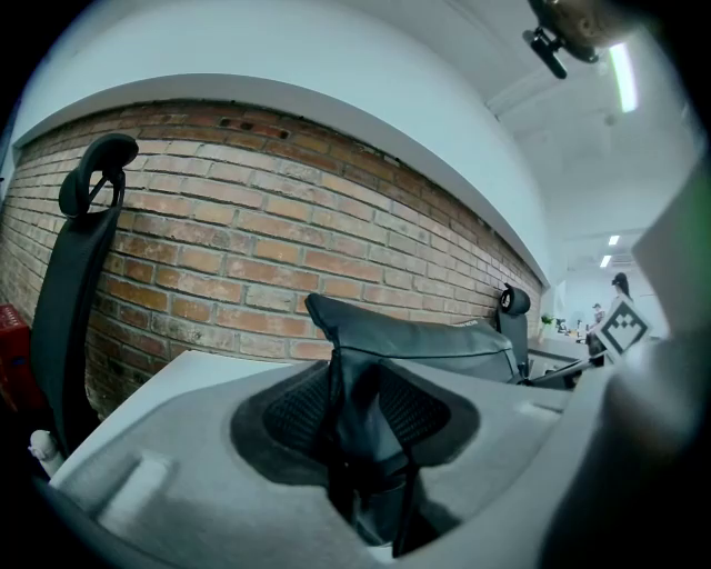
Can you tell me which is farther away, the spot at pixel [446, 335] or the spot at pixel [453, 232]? spot at pixel [453, 232]
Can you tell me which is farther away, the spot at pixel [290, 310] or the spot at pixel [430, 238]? spot at pixel [430, 238]
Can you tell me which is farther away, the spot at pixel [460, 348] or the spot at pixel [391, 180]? spot at pixel [391, 180]
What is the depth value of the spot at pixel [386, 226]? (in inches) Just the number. 20
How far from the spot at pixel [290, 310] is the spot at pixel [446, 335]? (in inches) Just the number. 14
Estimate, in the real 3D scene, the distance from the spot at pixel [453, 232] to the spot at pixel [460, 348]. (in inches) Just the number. 26
